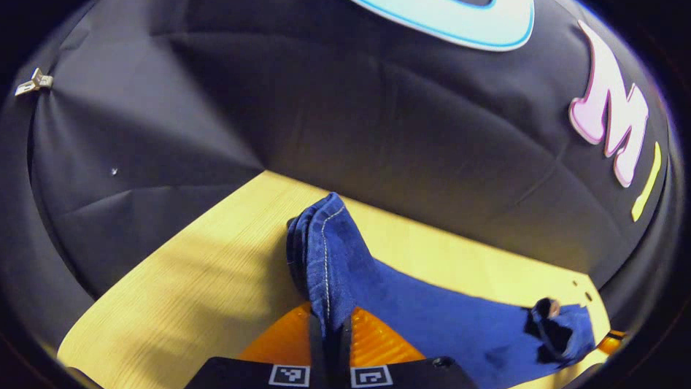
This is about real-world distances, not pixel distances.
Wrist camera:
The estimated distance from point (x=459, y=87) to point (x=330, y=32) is 19 cm.
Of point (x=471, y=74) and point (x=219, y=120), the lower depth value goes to point (x=471, y=74).
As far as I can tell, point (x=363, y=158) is 39 cm from the camera.
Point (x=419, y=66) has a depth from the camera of 25 cm.
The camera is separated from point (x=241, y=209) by 35 cm.
